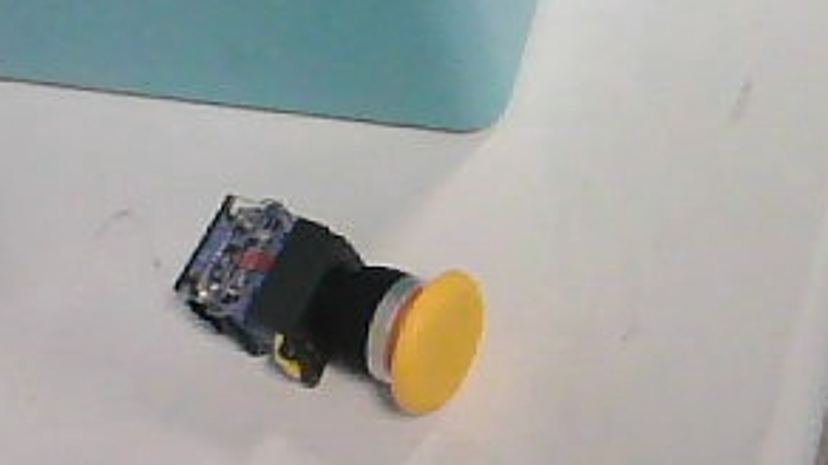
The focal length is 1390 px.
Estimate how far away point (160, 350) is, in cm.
39.3
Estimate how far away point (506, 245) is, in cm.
37.7
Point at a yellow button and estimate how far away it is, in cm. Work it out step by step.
Pixel: (440, 321)
Endpoints: (411, 413), (458, 270)
Size in the image = sqrt((458 - 411)**2 + (413 - 270)**2) = 151 px
True size ~ 3.7 cm
Depth = focal length * true size / size in the image = 1390 * 3.7 / 151 = 34.1 cm
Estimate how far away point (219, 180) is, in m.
0.41
